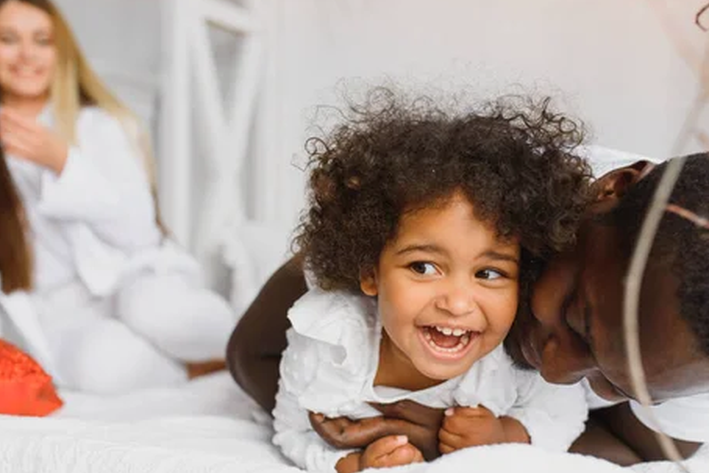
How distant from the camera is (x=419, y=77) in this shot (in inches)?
89.7

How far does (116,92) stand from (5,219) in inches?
24.3

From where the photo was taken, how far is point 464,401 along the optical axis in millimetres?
1078

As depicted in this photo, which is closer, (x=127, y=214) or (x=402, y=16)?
(x=127, y=214)

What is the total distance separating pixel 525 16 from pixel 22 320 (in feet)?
3.87

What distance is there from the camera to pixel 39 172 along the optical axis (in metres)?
2.03

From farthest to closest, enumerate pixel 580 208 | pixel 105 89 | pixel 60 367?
pixel 105 89, pixel 60 367, pixel 580 208

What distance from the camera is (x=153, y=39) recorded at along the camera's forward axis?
8.92 feet

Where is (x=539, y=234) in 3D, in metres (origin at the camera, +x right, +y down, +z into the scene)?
(0.18, 0.00, 0.96)

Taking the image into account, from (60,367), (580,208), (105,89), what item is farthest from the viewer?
(105,89)

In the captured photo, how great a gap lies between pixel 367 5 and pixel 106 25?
802 millimetres

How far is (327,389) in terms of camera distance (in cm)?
105

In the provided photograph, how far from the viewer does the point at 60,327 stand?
1931 millimetres

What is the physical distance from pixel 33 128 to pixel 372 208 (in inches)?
46.0

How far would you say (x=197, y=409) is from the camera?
146 centimetres

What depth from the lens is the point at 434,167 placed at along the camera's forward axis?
37.7 inches

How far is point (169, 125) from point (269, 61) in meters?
0.36

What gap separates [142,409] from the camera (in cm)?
147

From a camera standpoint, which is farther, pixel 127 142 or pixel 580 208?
pixel 127 142

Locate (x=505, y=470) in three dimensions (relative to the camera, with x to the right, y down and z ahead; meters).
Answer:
(0.11, 0.17, 0.73)

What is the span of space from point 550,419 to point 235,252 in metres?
1.30

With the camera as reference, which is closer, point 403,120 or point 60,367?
point 403,120

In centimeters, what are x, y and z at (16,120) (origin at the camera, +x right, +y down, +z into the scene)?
(-66, -22, 196)
